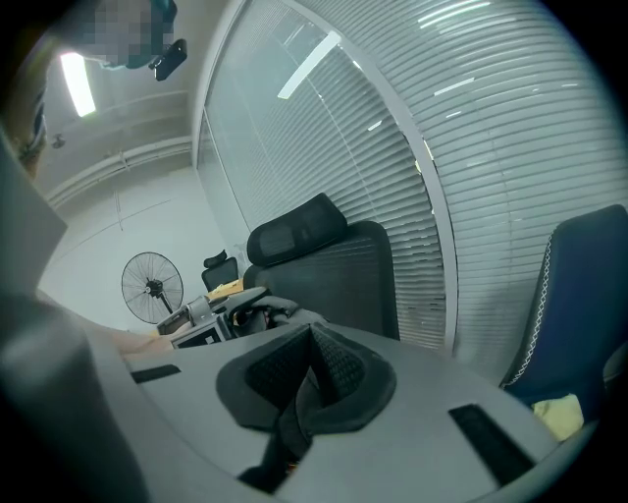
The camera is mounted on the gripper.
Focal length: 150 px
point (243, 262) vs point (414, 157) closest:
point (414, 157)
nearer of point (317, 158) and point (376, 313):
point (376, 313)
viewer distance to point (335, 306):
41.1 cm
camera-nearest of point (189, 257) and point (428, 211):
point (428, 211)
